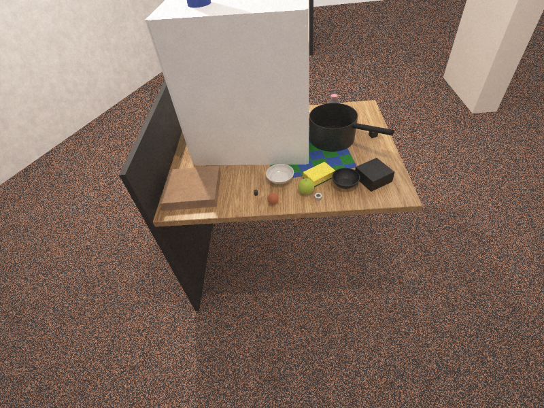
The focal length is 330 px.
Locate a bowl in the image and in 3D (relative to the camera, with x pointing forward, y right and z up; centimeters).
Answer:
[345,177], at (125.2, 28.4, 10.1)

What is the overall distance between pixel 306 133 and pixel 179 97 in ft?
1.57

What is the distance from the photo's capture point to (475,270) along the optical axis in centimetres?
170.3

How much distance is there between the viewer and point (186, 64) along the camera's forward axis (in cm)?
107.2

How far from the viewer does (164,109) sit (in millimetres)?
1366

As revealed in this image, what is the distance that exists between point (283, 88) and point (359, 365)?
1205mm

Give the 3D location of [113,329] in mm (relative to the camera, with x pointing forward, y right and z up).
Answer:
(1648, -804, -635)

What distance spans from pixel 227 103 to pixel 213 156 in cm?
26.1

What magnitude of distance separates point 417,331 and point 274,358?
2.214 ft

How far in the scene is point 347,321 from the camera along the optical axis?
1574mm

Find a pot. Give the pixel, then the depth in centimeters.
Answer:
(336, 120), 147.9 centimeters

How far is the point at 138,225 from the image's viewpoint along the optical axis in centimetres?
212.8

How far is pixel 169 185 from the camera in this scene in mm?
1253

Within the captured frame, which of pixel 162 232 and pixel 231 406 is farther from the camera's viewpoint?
pixel 231 406

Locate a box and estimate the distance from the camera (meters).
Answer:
(191, 188), 1.232 meters

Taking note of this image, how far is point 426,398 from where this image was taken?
4.360 feet

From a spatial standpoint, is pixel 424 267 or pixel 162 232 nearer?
pixel 162 232

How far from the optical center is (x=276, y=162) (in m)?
1.34

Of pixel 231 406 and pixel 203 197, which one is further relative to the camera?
pixel 231 406

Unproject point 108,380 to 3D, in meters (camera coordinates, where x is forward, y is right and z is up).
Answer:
(1.481, -0.744, -0.803)
